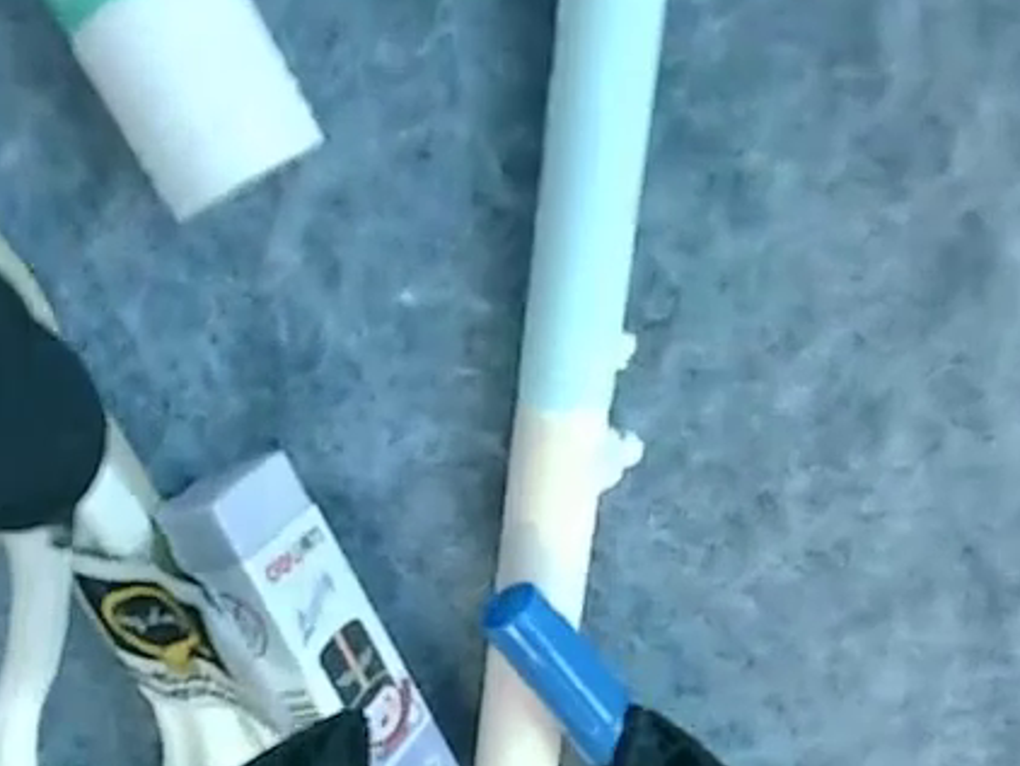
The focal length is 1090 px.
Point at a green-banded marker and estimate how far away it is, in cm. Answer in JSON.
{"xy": [167, 64], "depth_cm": 11.4}
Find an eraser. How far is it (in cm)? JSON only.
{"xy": [310, 653], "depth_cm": 13.3}
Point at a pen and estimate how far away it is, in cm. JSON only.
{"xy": [581, 247], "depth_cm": 13.0}
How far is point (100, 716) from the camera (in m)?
0.156
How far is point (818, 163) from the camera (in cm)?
13.7
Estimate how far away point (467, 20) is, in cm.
13.0
